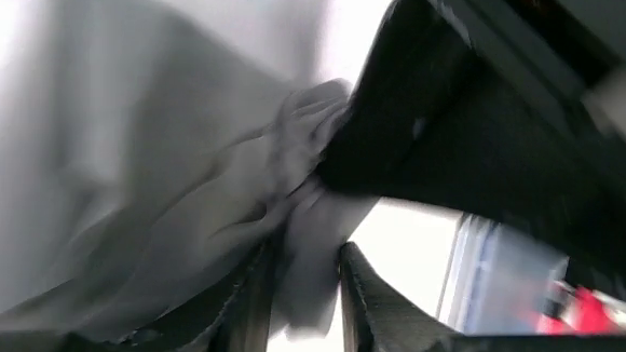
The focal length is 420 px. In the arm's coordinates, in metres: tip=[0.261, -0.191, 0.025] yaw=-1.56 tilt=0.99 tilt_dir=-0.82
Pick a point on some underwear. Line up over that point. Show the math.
Underwear: at (174, 186)
Spot straight below the gripper: (299, 244)
Offset right in the image ≈ -0.041 m
Offset up in the image ≈ 0.027 m
Image right, in the arm's axes = (cos(yaw), sin(yaw)) = (cos(-1.56), sin(-1.56)) = (0.011, -1.000)
Image up, in the arm's axes = (-sin(yaw), cos(yaw)) = (1.000, 0.011)
Move = offset right × image right + offset up × image up = -0.041 × (0.011, -1.000) + 0.027 × (1.000, 0.011) = (0.027, 0.041) m
Target = tip + move = (0.261, -0.191) + (0.027, 0.041) = (0.288, -0.150) m
Length of the move = √(0.027² + 0.041²) = 0.049 m
Already lined up (within 0.02 m)? 0.049 ≥ 0.02, so no
